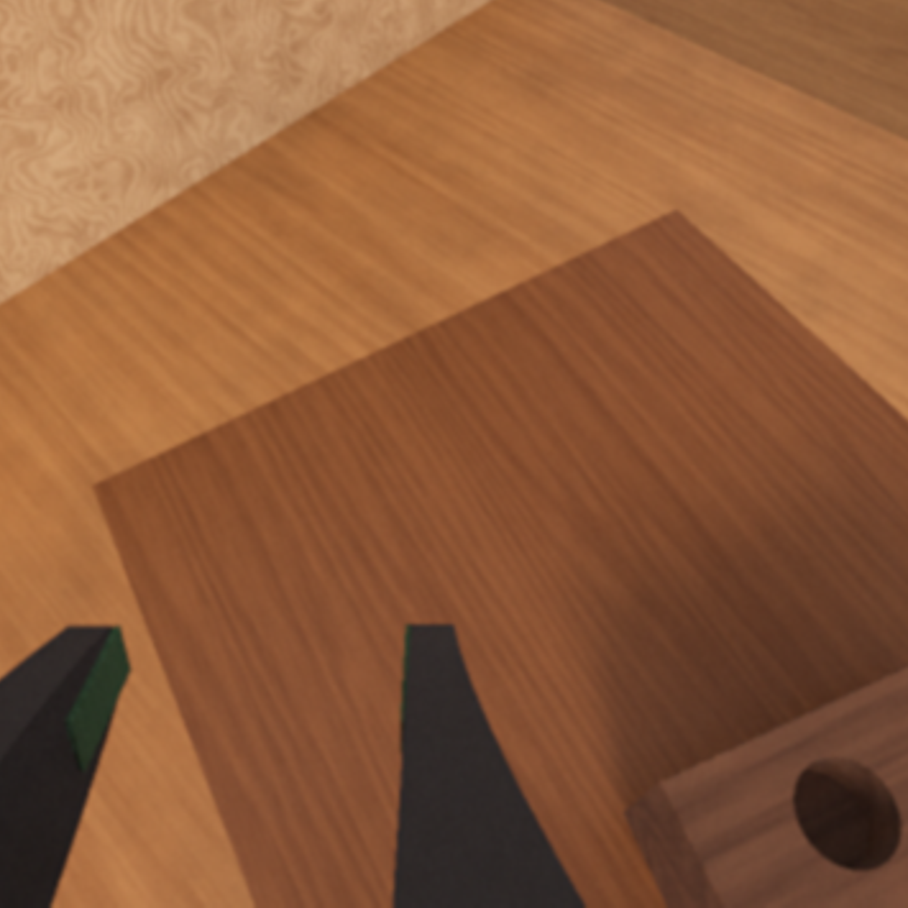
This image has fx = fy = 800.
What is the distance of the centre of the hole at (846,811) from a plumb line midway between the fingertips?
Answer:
14.9 cm
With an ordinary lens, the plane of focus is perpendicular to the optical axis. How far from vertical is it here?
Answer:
60°
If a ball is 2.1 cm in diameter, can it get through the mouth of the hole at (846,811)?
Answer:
yes
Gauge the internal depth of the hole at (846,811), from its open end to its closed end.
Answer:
2.5 cm
